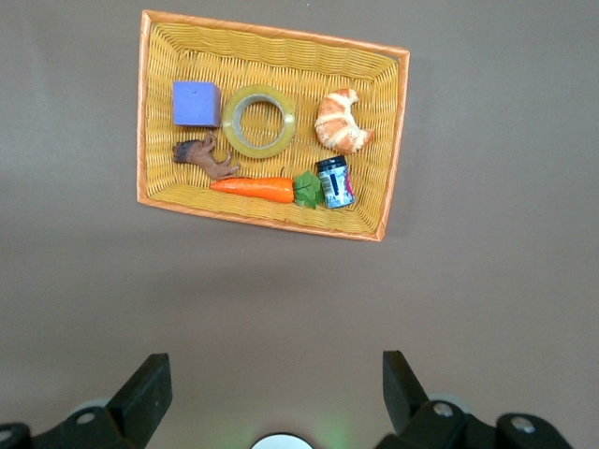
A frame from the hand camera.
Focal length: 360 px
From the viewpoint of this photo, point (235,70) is 23 inches away.
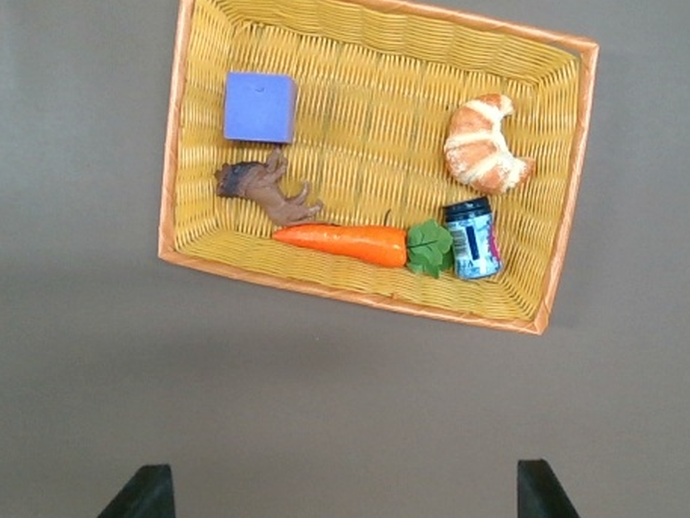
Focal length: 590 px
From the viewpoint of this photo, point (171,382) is 26 inches away.
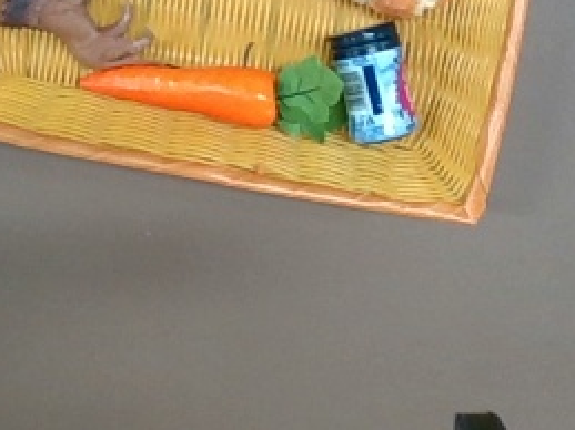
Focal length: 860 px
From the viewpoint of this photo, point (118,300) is 26 inches away.
